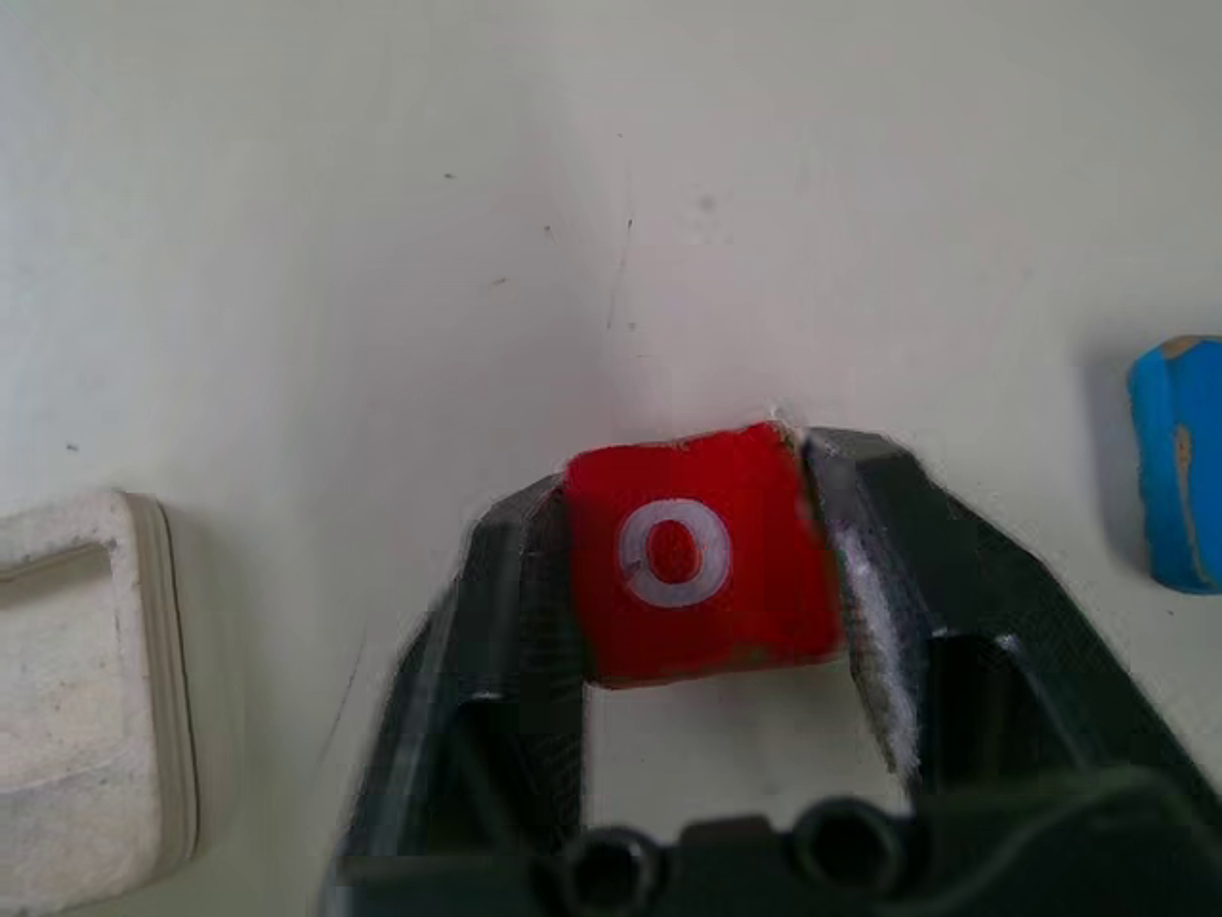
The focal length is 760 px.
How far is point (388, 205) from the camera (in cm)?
12.7
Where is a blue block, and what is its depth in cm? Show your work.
Location: (1175, 459)
Edge pixels: (1175, 339), (1175, 589)
Apparent size = 589 − 339 = 250 px
Real size ≈ 3.6 cm
Distance from the camera = focal length × real size / apparent size = 760 × 3.6 / 250 = 10.9 cm
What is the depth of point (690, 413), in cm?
11.6
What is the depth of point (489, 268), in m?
0.12
